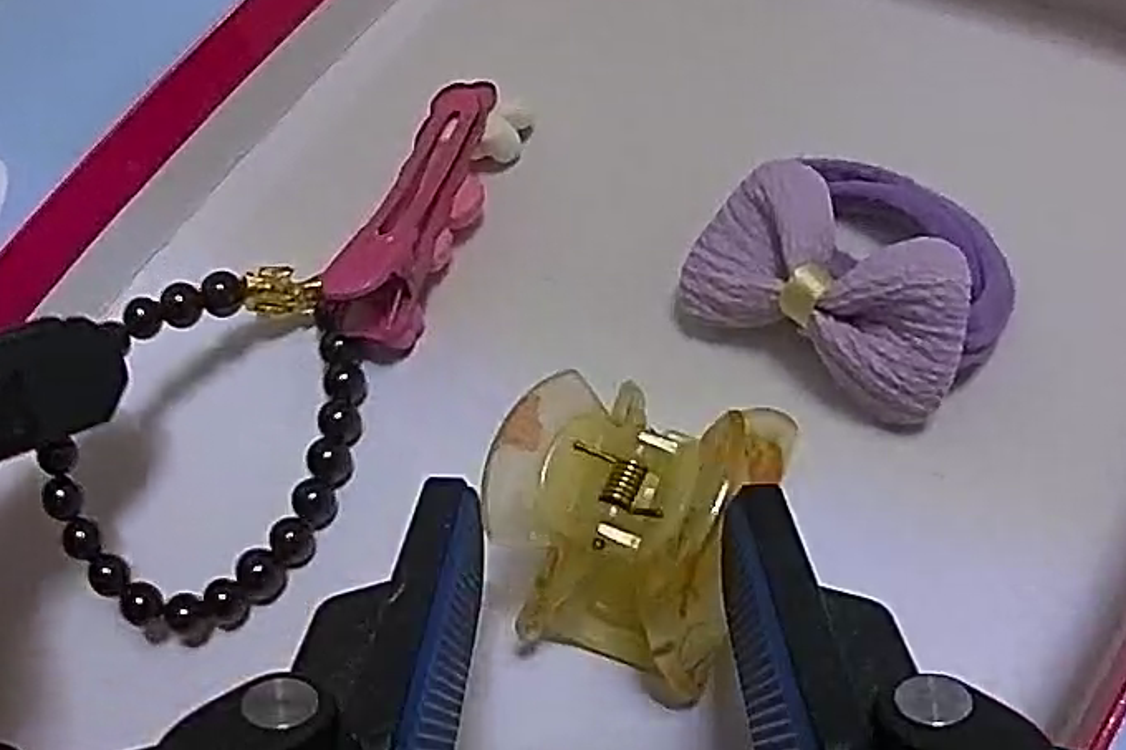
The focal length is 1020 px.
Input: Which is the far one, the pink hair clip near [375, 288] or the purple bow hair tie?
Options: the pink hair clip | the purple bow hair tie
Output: the pink hair clip
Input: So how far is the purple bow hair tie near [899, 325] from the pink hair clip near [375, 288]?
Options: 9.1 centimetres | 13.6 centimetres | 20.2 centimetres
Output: 9.1 centimetres
